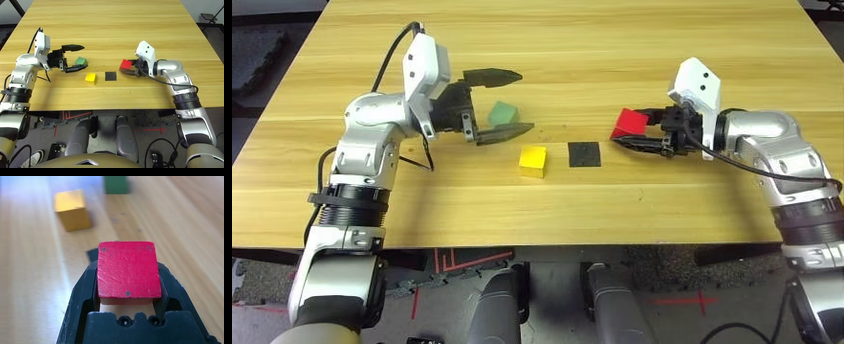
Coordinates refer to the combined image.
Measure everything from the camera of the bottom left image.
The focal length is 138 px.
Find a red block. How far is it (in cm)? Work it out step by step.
Position in the image: (130, 271)
Endpoints: (129, 241), (129, 304)
Size in pixels = 304 - 241 = 63 px
Physical size ≈ 4.5 cm
Distance from the camera = focal length × physical size / size in pixels = 138 × 4.5 / 63 = 9.9 cm
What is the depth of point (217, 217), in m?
0.20
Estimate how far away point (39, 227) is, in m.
0.21
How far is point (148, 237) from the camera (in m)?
0.19
